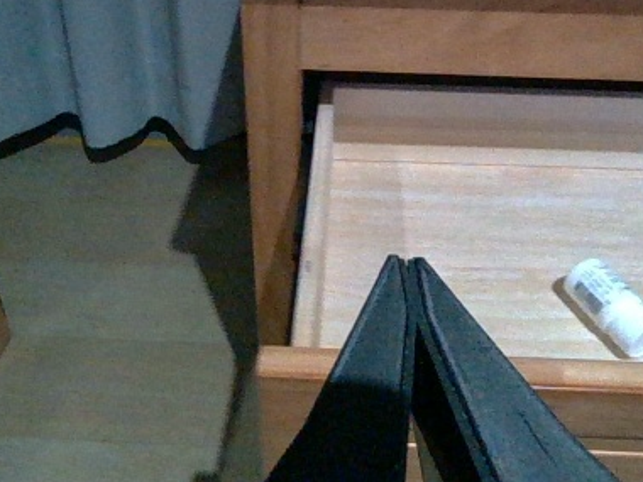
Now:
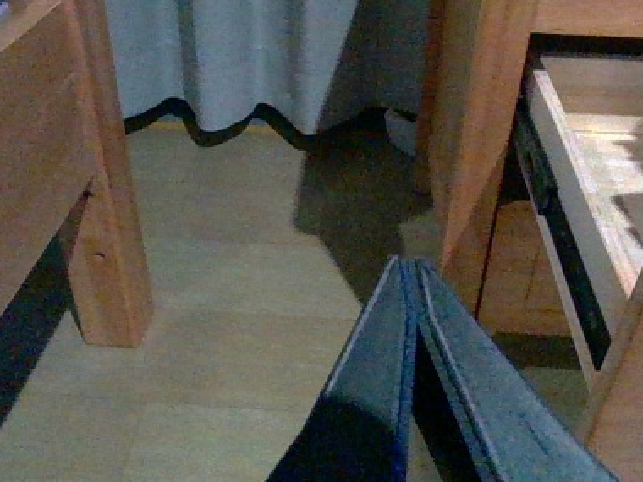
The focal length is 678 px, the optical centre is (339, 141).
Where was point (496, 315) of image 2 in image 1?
hidden
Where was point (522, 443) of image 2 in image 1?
on the gripper
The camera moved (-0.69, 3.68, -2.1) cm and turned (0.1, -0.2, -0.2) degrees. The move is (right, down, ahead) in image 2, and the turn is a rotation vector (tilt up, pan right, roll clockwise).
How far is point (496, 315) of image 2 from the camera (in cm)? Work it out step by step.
Match in image 1: hidden, so can't triangulate
Depth by eye ≈ 57.8 cm
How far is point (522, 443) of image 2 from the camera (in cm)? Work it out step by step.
Match in image 1: it moves with the camera, so can't triangulate
Depth by eye ≈ 6.4 cm
